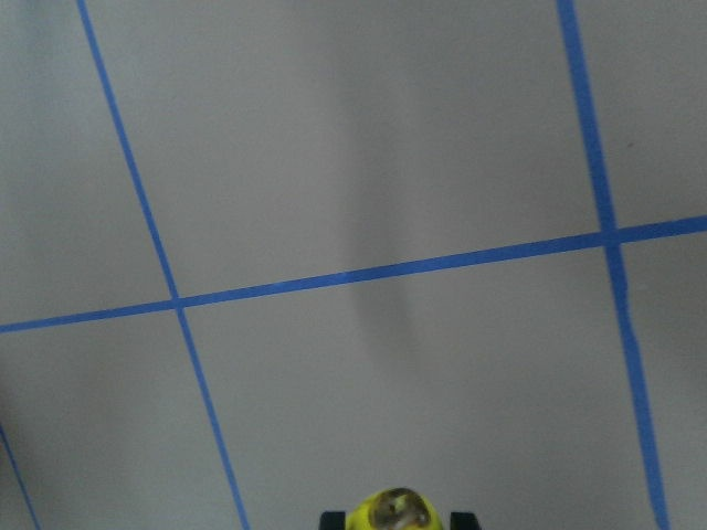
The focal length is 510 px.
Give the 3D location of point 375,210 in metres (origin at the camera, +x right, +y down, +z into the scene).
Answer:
(0.017, -0.042, 0.401)

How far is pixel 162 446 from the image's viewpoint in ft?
1.876

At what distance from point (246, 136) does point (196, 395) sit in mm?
275

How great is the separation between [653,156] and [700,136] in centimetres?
2.7

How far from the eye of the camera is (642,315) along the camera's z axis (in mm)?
339

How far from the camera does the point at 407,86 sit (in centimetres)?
36.8

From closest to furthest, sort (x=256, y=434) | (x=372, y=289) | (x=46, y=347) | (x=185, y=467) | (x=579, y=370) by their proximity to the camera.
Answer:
(x=579, y=370) → (x=372, y=289) → (x=256, y=434) → (x=185, y=467) → (x=46, y=347)

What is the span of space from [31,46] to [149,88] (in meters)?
0.160

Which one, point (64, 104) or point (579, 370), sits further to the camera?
point (64, 104)

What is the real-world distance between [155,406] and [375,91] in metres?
0.413

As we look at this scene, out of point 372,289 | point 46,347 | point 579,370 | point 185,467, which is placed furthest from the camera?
point 46,347

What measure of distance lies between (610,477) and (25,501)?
30.33 inches

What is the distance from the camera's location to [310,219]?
426mm

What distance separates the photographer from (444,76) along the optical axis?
0.356m

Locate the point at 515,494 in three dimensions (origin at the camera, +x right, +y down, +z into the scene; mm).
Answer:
(129, 185, 408)

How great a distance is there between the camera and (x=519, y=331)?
376 millimetres

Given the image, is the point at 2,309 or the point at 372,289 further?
the point at 2,309

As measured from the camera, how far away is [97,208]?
1.729 ft

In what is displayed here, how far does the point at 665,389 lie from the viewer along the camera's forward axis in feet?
1.128

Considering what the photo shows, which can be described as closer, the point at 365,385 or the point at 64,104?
the point at 365,385

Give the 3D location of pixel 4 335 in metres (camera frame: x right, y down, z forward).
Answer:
(-0.446, 0.092, 0.650)

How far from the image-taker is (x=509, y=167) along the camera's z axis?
0.352m

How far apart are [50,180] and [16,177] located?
5.6cm
